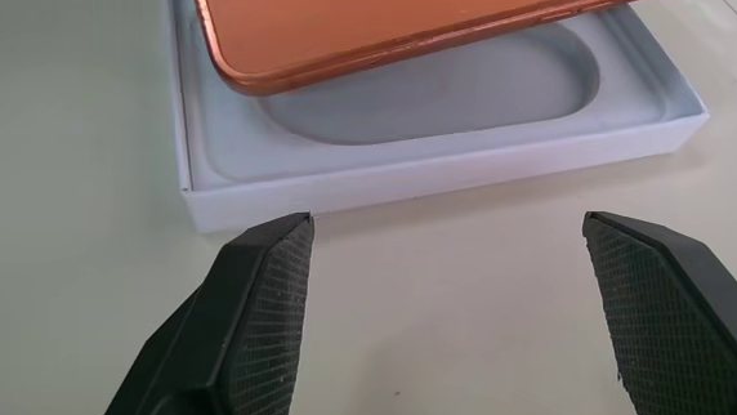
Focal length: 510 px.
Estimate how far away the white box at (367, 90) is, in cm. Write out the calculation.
True span ≈ 18.8 cm
Edge pixels: (173, 102), (680, 73)
Apparent span = sqrt((680 - 173)^2 + (102 - 73)^2) = 508 px
Depth = focal length * true span / apparent span = 510 * 18.8 / 508 = 18.9 cm
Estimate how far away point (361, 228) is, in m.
0.155
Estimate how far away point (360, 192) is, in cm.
15.6
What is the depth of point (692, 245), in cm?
7.6
